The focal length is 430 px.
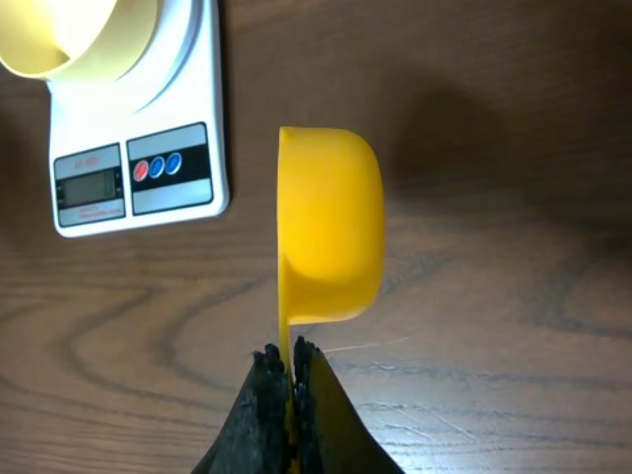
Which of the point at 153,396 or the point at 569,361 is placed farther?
the point at 153,396

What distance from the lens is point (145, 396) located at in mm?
288

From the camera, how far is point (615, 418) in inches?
8.26

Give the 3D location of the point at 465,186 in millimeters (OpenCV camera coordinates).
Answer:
(81, -28, 242)

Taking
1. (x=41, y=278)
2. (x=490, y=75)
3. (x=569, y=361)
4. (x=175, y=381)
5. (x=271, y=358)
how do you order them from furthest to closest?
(x=41, y=278)
(x=175, y=381)
(x=490, y=75)
(x=569, y=361)
(x=271, y=358)

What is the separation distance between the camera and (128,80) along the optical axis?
282 mm

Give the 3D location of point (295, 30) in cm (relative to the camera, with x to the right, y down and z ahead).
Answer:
(-1.4, -14.0, 28.8)

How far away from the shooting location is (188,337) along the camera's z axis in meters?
0.284

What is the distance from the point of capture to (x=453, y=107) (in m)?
0.249

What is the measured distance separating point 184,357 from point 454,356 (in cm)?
17.0

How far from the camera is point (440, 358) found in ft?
0.772

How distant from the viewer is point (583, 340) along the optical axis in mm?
217

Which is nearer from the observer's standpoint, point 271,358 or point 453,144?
point 271,358

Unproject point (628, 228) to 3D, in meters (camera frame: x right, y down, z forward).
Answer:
(0.149, -0.004, 0.217)

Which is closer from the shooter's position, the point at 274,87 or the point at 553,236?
the point at 553,236

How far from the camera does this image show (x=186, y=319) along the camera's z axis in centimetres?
28.6

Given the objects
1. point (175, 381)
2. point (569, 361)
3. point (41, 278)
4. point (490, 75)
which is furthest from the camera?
point (41, 278)

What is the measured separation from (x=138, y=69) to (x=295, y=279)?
24.9 cm

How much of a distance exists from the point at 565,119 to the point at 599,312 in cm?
9.9

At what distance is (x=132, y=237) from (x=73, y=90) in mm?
117

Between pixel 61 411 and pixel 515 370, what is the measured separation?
1.031 feet

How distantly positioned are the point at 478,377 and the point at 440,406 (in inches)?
0.99

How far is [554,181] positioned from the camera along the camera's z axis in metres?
0.229
